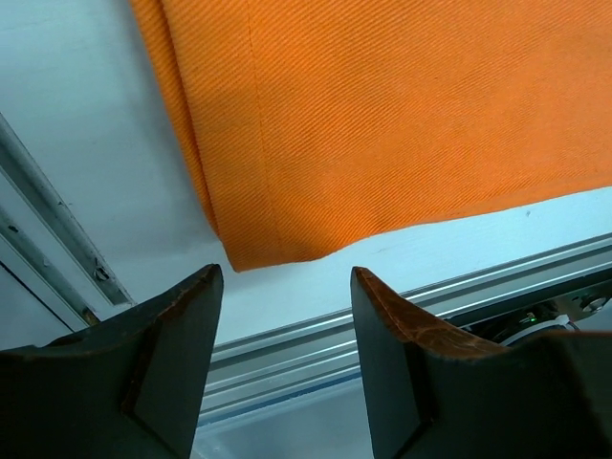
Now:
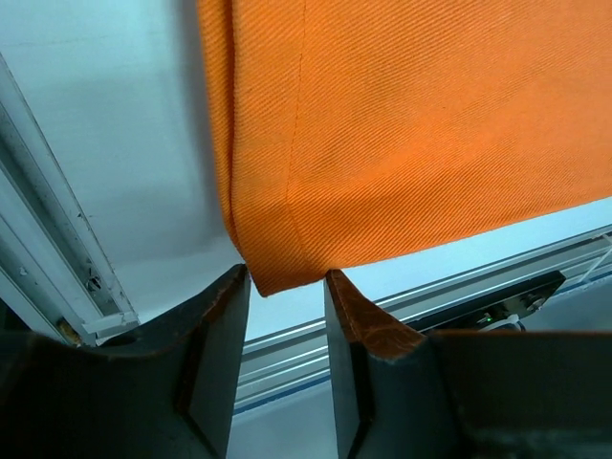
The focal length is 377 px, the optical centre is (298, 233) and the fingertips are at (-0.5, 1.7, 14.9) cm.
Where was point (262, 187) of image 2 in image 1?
[238, 176]
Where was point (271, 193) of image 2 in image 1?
[250, 182]
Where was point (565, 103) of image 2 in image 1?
[596, 63]
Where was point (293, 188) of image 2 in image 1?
[274, 177]
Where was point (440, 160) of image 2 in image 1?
[442, 138]
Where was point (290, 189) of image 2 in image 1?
[271, 178]
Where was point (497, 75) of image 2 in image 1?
[497, 36]
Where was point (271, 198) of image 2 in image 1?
[251, 188]
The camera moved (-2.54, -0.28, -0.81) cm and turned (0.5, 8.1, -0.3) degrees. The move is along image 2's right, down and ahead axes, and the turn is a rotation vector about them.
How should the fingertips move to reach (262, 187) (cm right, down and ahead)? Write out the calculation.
Same point in image 1: (238, 176)
Lens distortion: small
Without the rotation = (238, 176) rotated by (-0.5, -8.1, 0.3) degrees = (182, 177)
Shift in x = 182 - 262 = -80 px
Pixels from centre = 182 - 298 = -116 px
Depth = (focal length * move right - pixels from centre * move ahead) / shift = (377 * (-2.54) - (-116) * (-0.81)) / (-80) = (-957.58 - 93.96) / (-80) = -1051.54 / (-80) = 13.1 cm
Right of the camera = (x - centre x) * depth / focal length = (262 - 298) * 13.1 / 377 = -1.3 cm
Down from the camera = (y - centre y) * depth / focal length = (187 - 233) * 13.1 / 377 = -1.6 cm
From the fingertips = (right, down, depth) - fingertips = (-1.3, -1.6, 13.1) - (-0.5, 1.7, 14.9) = (-0.8, -3.3, -1.8) cm
Would closing now pinch that exact spot? no
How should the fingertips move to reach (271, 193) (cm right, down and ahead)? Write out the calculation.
Same point in image 1: (250, 182)
Lens distortion: small
Without the rotation = (250, 182) rotated by (-0.5, -8.1, 0.3) degrees = (195, 184)
Shift in x = 195 - 271 = -76 px
Pixels from centre = 195 - 298 = -103 px
Depth = (focal length * move right - pixels from centre * move ahead) / shift = (377 * (-2.54) - (-103) * (-0.81)) / (-76) = (-957.58 - 83.43) / (-76) = -1041.01 / (-76) = 13.7 cm
Right of the camera = (x - centre x) * depth / focal length = (271 - 298) * 13.7 / 377 = -1.0 cm
Down from the camera = (y - centre y) * depth / focal length = (193 - 233) * 13.7 / 377 = -1.5 cm
From the fingertips = (right, down, depth) - fingertips = (-1.0, -1.5, 13.7) - (-0.5, 1.7, 14.9) = (-0.5, -3.2, -1.2) cm
Would closing now pinch that exact spot? no
